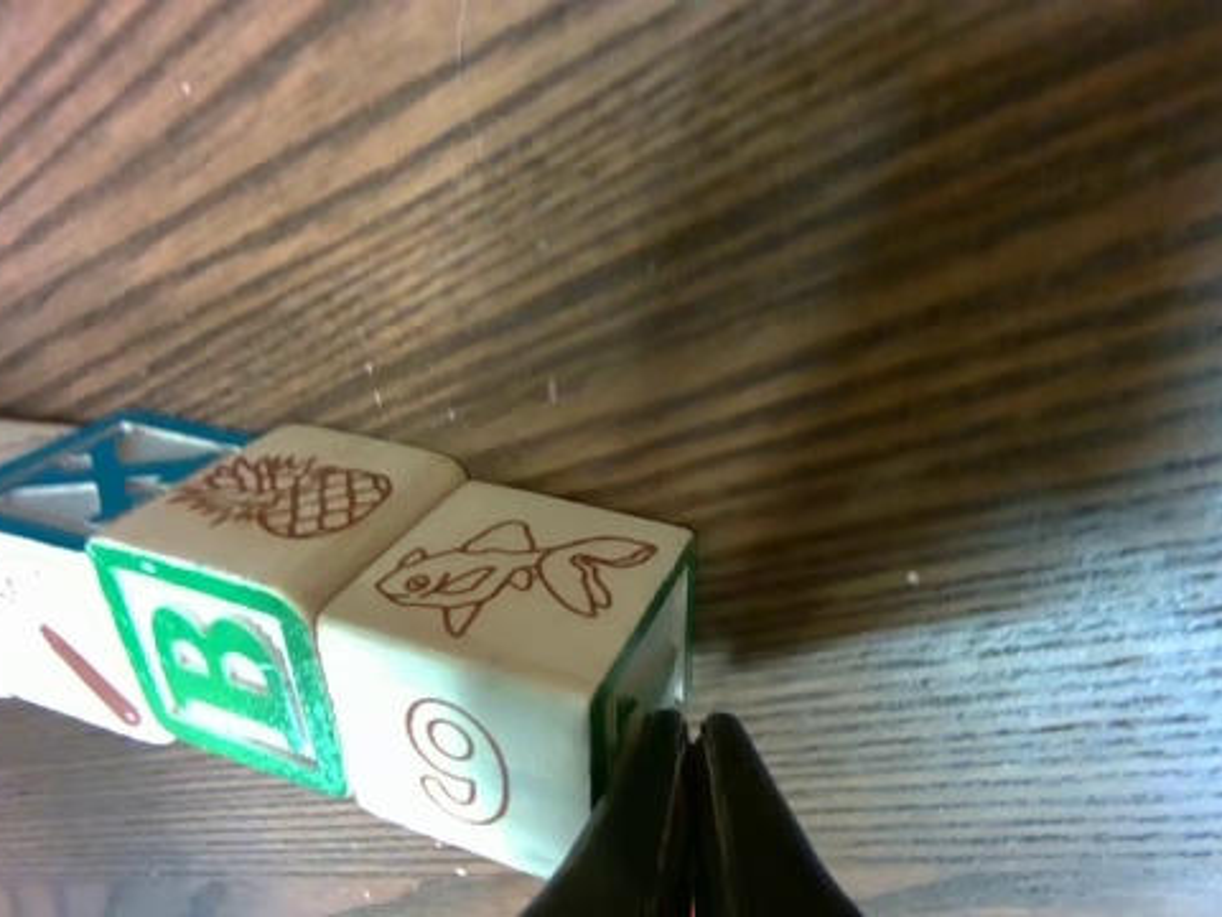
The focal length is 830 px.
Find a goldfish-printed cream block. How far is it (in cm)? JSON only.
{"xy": [505, 638], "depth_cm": 8.1}
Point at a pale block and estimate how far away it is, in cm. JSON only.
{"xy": [8, 526], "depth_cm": 10.1}
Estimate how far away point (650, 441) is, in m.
0.094
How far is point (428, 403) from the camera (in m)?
0.103
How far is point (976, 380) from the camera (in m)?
0.079
